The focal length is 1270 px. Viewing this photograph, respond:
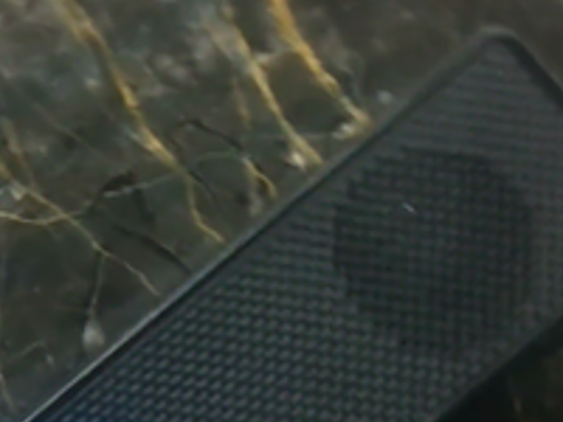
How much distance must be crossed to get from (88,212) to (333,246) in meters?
0.08

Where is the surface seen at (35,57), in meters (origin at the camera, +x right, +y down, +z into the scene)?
(-0.063, -0.040, 0.322)

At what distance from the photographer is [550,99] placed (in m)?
0.29

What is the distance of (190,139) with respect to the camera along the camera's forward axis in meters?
0.33

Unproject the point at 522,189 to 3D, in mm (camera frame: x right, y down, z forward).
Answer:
(50, -4, 283)

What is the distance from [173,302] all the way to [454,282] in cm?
5.9

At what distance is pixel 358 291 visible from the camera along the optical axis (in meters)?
0.28

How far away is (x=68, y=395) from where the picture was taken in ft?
0.87

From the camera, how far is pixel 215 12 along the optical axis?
331mm

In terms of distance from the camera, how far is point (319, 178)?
0.905 feet

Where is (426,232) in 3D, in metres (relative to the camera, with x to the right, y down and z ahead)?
(0.030, 0.005, 0.279)

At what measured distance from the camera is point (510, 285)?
28.2cm

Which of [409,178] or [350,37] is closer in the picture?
[409,178]

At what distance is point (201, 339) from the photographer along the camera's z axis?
10.64 inches

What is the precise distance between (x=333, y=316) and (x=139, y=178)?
0.07 meters

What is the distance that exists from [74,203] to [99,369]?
0.07m

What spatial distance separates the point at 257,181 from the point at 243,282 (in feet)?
0.20

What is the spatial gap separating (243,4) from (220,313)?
0.318 feet

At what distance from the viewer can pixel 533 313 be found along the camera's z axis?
28.2cm

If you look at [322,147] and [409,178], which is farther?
[322,147]
